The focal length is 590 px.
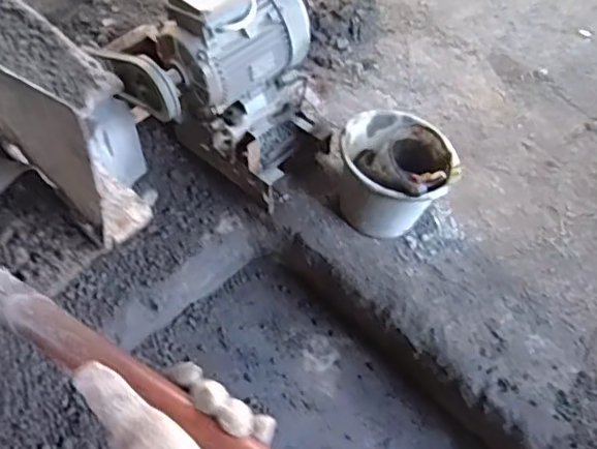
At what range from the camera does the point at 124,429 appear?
42.1cm

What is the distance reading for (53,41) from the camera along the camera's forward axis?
1.204 meters

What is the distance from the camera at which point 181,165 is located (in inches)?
56.35

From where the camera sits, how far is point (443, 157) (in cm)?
128.7

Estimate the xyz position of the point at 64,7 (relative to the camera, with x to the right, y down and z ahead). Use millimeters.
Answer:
(-660, -611, 1666)

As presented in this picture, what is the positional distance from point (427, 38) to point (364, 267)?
813 mm

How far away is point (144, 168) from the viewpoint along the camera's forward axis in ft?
4.515

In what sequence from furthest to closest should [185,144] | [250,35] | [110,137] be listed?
[185,144] > [110,137] > [250,35]

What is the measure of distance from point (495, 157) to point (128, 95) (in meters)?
0.911

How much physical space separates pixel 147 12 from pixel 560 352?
1.371m

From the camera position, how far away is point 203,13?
106.1 centimetres

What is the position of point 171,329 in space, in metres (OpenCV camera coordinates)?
(-0.294, 0.244, 1.372)

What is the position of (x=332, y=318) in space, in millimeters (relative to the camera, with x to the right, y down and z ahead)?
(79, 221, 1398)

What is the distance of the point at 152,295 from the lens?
132.3cm

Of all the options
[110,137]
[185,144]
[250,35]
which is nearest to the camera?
[250,35]

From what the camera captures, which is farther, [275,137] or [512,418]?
[275,137]

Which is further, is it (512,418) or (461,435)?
(461,435)

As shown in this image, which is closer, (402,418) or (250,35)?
(250,35)

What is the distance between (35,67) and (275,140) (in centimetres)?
52.1

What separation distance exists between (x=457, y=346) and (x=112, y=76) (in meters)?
0.886

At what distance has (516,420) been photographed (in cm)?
115.0

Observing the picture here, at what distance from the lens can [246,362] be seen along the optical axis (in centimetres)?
135.2

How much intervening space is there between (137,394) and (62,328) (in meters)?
0.089
